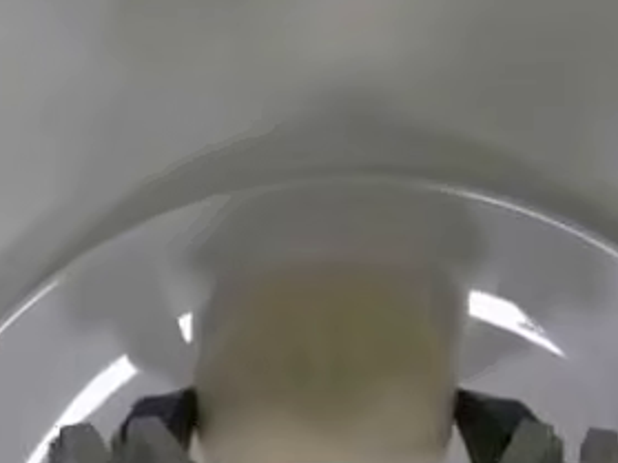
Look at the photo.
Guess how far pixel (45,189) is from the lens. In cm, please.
24.0cm

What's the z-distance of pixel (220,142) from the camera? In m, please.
0.245m

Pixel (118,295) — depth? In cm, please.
21.8cm

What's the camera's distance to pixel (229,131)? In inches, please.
9.6in

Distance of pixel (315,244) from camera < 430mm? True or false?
true

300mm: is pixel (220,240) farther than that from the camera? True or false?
false

